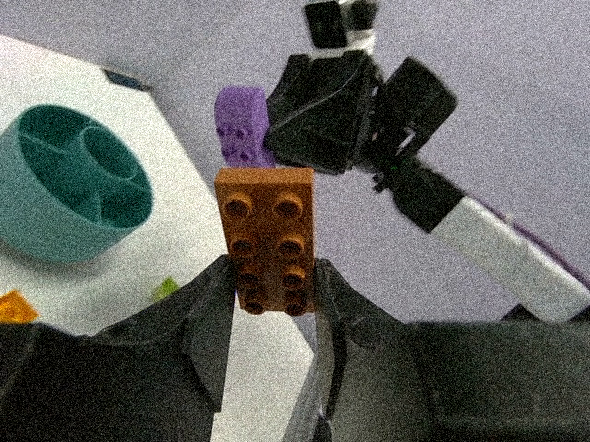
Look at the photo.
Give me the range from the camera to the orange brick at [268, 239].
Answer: 5.0 inches
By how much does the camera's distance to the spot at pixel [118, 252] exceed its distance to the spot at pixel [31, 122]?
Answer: 4.2 inches
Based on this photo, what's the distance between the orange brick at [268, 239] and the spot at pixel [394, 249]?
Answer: 26.3 inches
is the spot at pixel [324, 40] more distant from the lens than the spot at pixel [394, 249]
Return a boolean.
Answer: False
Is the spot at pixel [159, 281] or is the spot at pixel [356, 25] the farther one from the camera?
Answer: The spot at pixel [159, 281]
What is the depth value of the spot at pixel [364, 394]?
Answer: 2.2 inches
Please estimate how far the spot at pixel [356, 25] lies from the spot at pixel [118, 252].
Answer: 14.8 inches
